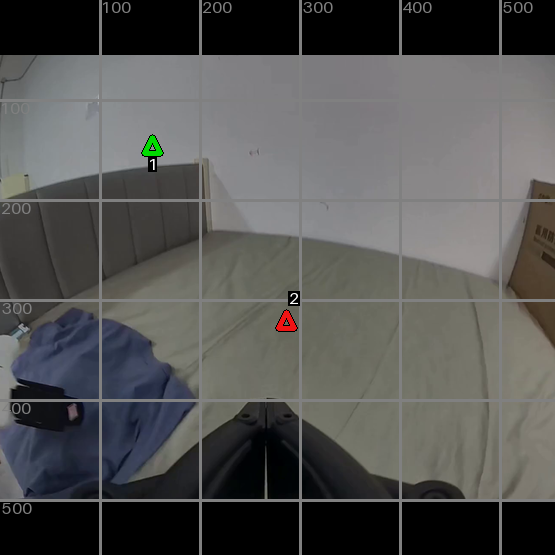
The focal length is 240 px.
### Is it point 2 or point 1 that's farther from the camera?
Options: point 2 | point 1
point 1

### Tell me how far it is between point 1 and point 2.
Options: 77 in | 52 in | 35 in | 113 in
52 in

